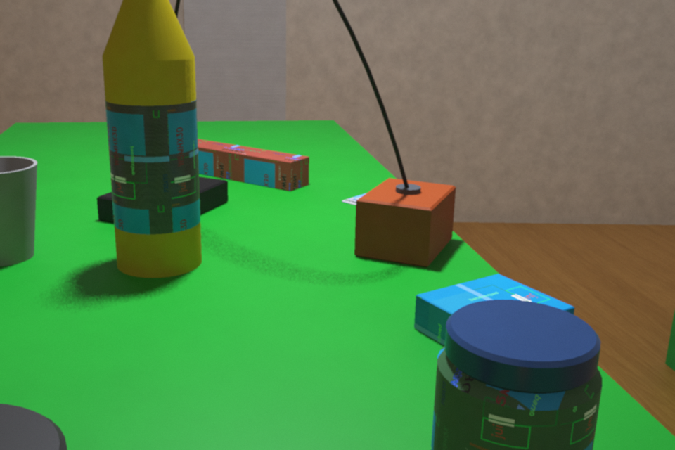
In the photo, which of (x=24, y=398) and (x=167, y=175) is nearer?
(x=24, y=398)

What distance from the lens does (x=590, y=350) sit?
31.4 cm

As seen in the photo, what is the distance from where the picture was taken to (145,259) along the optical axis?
63.8cm

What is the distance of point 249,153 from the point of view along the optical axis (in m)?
0.959

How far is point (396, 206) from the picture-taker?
0.675 m

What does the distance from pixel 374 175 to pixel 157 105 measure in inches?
18.40

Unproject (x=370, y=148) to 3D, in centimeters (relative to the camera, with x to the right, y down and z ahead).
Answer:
(15.6, -36.6, 350.3)

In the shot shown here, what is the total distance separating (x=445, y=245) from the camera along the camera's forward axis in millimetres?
737

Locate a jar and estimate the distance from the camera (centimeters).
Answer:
(516,379), 30.5 centimeters

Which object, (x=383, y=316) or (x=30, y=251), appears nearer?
(x=383, y=316)

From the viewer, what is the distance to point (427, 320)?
1.778 feet

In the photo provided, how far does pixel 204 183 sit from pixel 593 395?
0.604m

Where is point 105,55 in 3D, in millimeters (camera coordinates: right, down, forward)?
(-190, -138, 602)

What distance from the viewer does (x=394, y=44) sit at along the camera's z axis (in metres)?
3.361

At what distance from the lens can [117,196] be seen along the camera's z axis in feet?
2.072

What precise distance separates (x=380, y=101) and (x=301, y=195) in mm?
278

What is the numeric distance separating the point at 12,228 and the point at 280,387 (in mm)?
327
